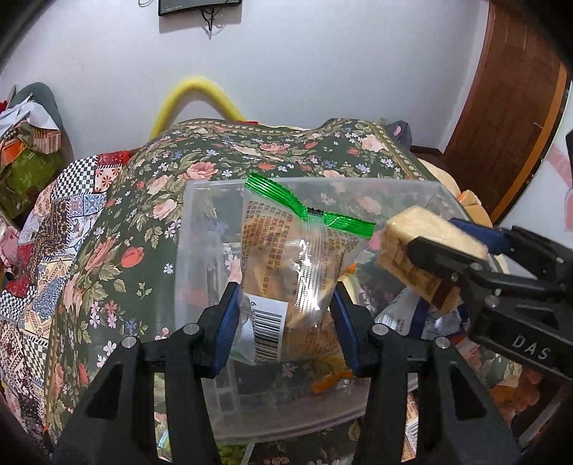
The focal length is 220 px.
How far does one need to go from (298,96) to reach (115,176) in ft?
3.456

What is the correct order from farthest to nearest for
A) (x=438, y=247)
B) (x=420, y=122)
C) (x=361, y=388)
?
(x=420, y=122), (x=361, y=388), (x=438, y=247)

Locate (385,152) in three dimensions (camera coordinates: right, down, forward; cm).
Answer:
(19.8, -15.7, 39.1)

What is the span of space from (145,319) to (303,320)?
146 mm

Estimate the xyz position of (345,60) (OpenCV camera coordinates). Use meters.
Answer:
(0.343, -1.002, 0.972)

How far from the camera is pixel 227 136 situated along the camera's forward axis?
1.415 feet

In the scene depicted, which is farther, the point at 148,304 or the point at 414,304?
the point at 148,304

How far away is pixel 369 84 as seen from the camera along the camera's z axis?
3.698ft

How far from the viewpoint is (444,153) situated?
1646 mm

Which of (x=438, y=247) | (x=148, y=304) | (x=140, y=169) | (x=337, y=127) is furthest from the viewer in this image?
(x=337, y=127)

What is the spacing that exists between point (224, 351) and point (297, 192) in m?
0.126

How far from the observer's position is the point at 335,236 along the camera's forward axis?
107 millimetres

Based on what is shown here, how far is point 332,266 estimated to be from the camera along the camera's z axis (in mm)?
94

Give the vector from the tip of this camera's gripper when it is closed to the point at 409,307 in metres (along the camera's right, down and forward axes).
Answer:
(0.089, 0.020, 0.004)

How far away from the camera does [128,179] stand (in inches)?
11.77

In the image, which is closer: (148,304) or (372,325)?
(372,325)

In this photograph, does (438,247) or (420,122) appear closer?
(438,247)

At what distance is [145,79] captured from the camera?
753 millimetres

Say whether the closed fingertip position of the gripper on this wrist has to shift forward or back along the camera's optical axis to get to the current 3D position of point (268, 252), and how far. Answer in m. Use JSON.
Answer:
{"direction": "back", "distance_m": 0.035}

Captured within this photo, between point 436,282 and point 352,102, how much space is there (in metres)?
1.451

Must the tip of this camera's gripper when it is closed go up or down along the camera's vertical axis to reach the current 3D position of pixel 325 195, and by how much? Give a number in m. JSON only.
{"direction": "up", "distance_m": 0.064}

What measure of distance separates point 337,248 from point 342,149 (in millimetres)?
354

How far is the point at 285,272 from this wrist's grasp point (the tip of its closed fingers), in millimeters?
44

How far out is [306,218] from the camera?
113mm

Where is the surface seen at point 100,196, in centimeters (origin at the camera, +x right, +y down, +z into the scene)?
(-57.6, -10.6, 49.1)

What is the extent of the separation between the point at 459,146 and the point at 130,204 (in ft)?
7.477

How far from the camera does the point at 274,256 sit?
0.309 feet
